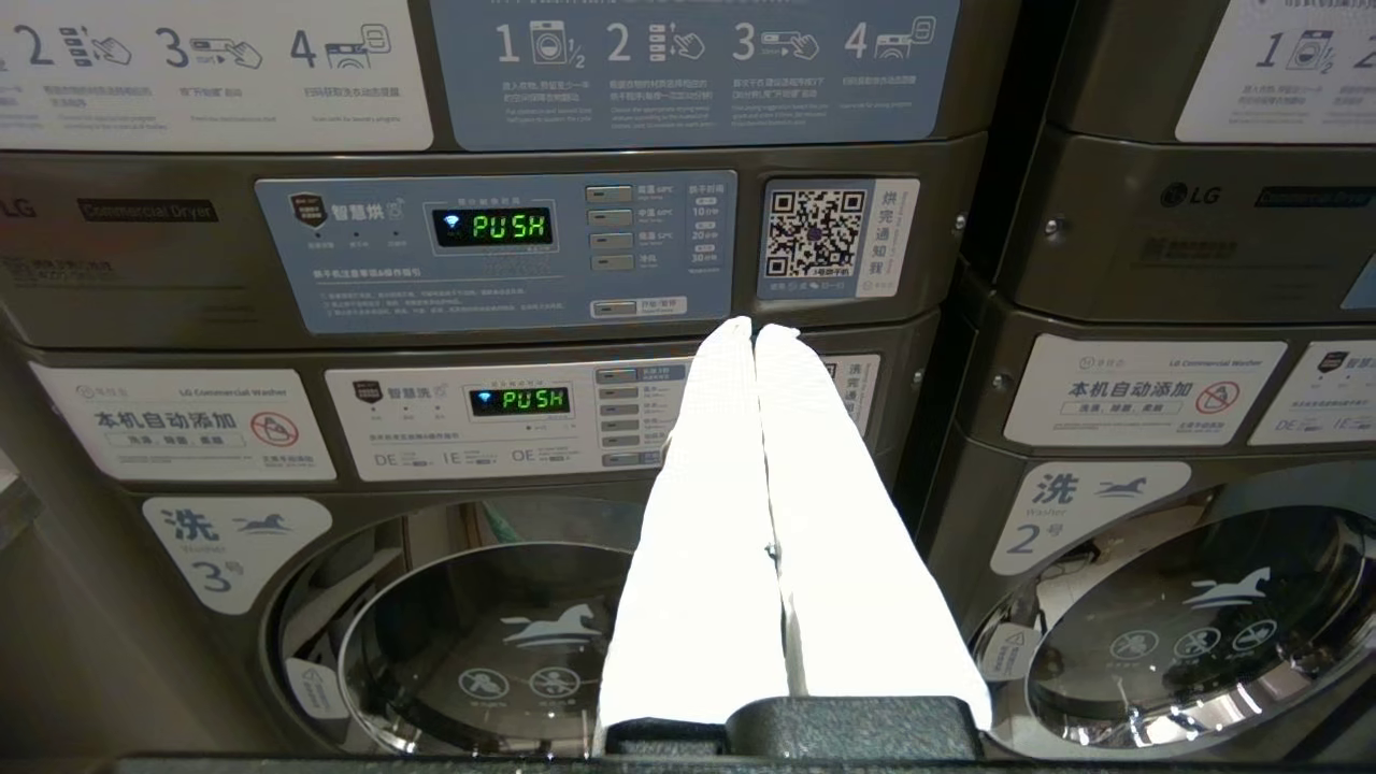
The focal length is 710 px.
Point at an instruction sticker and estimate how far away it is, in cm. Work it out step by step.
Location: (169, 426)
Edges: (67, 422), (317, 427)
Size in the image = √((317 - 67)² + (427 - 422)²) = 250 px
Actual size ≈ 19.6 cm
Distance = focal length · actual size / size in the image = 710 · 19.6 / 250 = 55.7 cm
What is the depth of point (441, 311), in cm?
46.1
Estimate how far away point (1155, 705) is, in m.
0.870
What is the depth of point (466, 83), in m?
0.380
